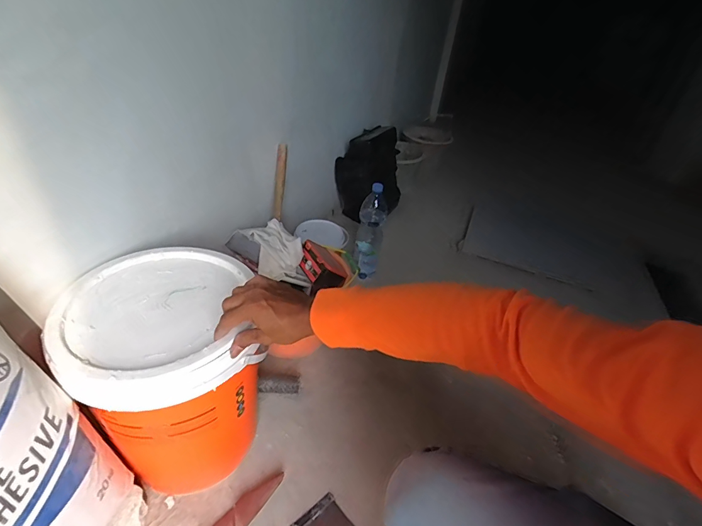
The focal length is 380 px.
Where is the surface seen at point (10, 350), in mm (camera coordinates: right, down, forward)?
(-389, 100, 436)

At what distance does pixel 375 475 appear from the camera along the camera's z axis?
797 mm

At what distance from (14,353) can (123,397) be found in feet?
0.419

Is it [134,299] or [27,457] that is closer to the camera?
[27,457]

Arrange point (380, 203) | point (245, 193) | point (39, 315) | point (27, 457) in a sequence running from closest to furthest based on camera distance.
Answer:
point (27, 457)
point (39, 315)
point (245, 193)
point (380, 203)

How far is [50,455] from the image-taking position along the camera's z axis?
1.493 ft

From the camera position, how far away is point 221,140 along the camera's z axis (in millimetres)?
948

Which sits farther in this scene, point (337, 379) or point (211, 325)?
point (337, 379)

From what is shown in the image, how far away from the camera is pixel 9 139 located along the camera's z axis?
1.642 feet

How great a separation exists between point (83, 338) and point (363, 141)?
1.115 m

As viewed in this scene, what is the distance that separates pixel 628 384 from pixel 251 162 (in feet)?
3.173

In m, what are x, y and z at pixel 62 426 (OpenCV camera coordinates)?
(-0.359, 0.203, 0.475)

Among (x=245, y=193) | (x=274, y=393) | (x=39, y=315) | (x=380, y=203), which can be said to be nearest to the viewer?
(x=39, y=315)

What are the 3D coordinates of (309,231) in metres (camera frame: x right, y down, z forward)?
(-0.132, -0.099, 1.221)

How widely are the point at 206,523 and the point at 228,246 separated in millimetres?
595

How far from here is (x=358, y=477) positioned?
2.597 ft

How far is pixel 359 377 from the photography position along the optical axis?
975 mm

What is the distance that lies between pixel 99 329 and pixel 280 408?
45.9 centimetres

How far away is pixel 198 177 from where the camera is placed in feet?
2.968

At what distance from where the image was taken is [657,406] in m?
0.234

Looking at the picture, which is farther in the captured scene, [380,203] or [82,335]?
[380,203]

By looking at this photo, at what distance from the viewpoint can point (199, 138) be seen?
35.21 inches

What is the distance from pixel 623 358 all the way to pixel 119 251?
2.552 ft
